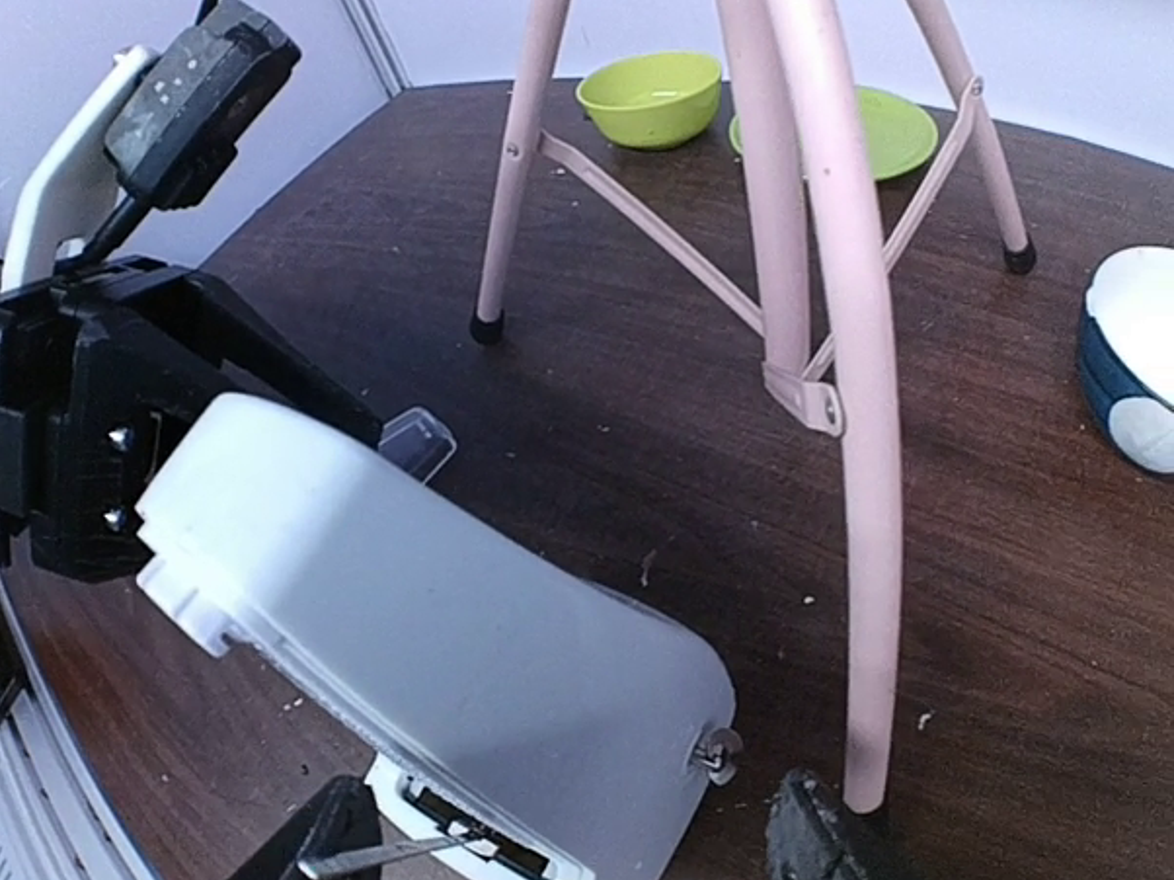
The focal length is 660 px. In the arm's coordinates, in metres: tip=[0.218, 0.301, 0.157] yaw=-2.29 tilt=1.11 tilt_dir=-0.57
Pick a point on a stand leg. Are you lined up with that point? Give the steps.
Stand leg: pixel (547, 20)
Spot straight below the gripper: (689, 856)
Error right in the image: about 0.012 m (as if seen from straight overhead; perspective puts the point's pixel left of the landing spot)
Error up in the image: about 0.210 m
Image right, in the arm's axes = (cos(yaw), sin(yaw)) = (cos(-2.29), sin(-2.29)) = (-0.659, -0.752)
Image up, in the arm's axes = (-sin(yaw), cos(yaw)) = (0.752, -0.659)
Move = error right * image right + error up * image up = 0.012 * (-0.659, -0.752) + 0.210 * (0.752, -0.659) = (0.150, -0.147) m
Target = tip + move = (0.218, 0.301) + (0.150, -0.147) = (0.368, 0.154) m
Distance to move = sqrt(0.150^2 + (-0.147)^2) = 0.210 m
Lined up (within 0.02 m)? 0.210 >= 0.02, so no
